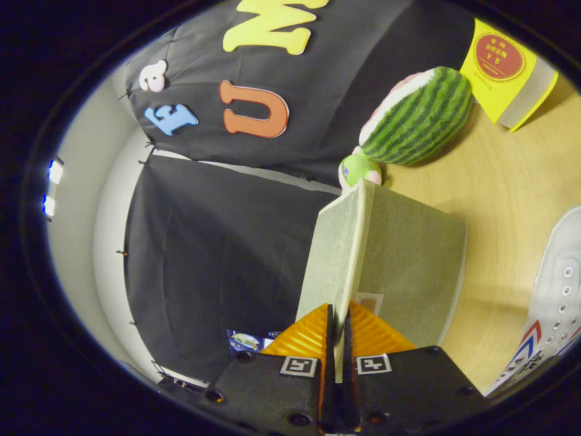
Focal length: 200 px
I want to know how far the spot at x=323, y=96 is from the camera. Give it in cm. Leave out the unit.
52
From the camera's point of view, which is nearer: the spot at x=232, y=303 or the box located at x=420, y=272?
box located at x=420, y=272
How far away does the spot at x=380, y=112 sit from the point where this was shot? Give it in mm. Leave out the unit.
265
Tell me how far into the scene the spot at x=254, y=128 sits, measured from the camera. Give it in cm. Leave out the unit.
79
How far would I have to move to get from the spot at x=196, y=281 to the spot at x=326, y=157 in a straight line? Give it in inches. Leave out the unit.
42
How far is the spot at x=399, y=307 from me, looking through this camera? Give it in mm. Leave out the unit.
137
